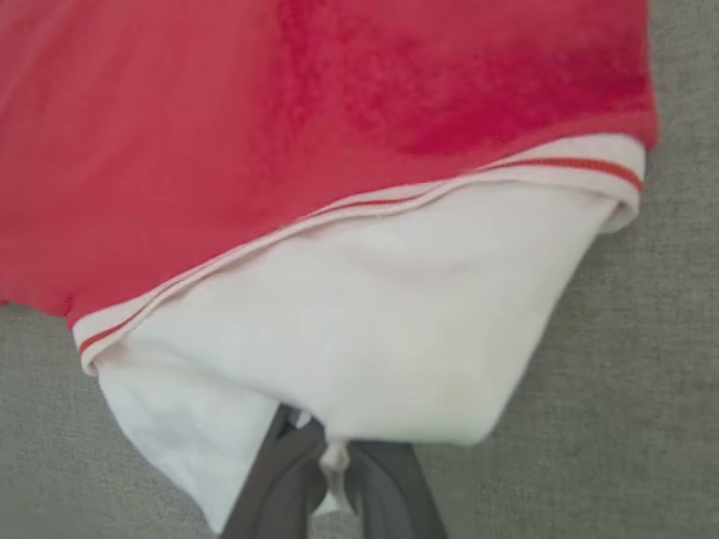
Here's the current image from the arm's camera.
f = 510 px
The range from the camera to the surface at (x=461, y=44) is 14.7 centimetres.
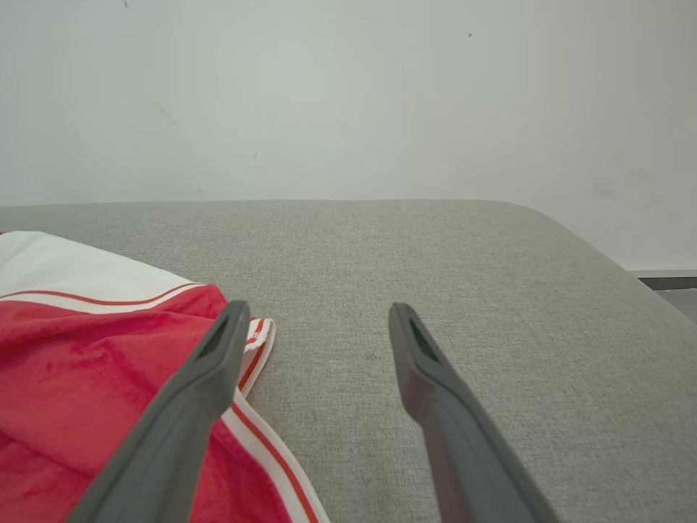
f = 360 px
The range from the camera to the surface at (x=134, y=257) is 28.9 centimetres.
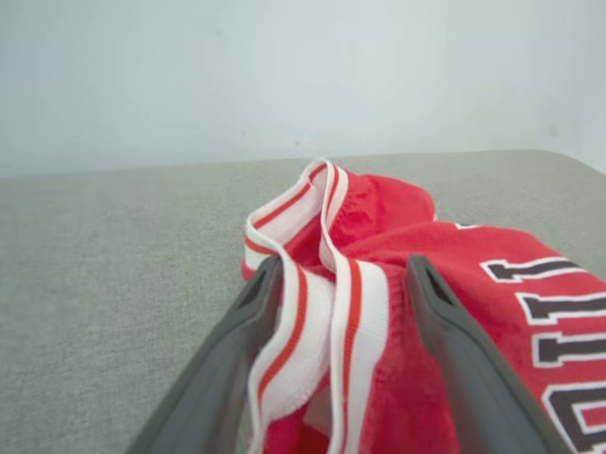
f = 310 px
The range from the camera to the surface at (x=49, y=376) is 15.4 centimetres.
